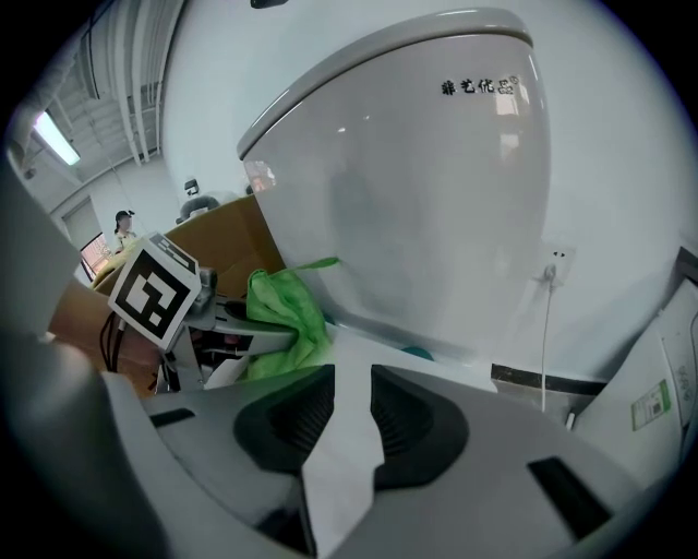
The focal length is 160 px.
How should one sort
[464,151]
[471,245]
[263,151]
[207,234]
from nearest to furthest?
[464,151] < [471,245] < [263,151] < [207,234]

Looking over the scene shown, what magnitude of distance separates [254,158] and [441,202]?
0.247 metres

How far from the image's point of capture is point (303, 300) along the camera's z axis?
19.0 centimetres

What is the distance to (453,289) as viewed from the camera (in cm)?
13.9

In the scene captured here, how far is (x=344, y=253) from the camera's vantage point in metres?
0.193

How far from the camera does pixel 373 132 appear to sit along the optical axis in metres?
0.099

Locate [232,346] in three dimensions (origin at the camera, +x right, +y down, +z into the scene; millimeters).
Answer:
(-121, 66, 141)

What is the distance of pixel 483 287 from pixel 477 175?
0.296 feet

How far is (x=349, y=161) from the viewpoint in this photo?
0.406 ft

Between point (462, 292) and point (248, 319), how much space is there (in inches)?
8.85

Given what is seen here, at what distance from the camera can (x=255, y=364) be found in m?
0.174

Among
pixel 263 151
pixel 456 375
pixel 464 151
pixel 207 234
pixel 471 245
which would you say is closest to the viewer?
pixel 464 151

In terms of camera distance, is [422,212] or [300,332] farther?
[300,332]

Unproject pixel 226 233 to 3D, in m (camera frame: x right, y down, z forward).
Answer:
(-0.261, -0.103, 0.288)

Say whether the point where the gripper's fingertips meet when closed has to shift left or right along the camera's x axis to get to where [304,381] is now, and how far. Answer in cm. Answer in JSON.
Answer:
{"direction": "left", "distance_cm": 1.8}

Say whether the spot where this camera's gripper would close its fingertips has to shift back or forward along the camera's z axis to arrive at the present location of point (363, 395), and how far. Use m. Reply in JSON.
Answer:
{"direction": "forward", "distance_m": 0.043}

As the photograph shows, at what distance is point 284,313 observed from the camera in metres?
0.182

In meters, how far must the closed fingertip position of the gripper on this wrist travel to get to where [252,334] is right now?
0.104

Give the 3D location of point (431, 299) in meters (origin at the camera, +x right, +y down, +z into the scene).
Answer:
(0.082, 0.018, 0.158)

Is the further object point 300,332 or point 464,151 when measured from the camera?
point 300,332

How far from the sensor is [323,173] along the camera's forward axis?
144 mm

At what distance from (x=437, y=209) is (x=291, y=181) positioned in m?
0.164

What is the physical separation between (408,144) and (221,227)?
0.358 m

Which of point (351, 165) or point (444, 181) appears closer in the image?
point (444, 181)

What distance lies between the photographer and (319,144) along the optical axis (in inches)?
5.01

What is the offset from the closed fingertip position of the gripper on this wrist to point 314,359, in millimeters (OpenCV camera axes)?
(-40, 45, 88)

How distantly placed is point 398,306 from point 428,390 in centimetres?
12.6
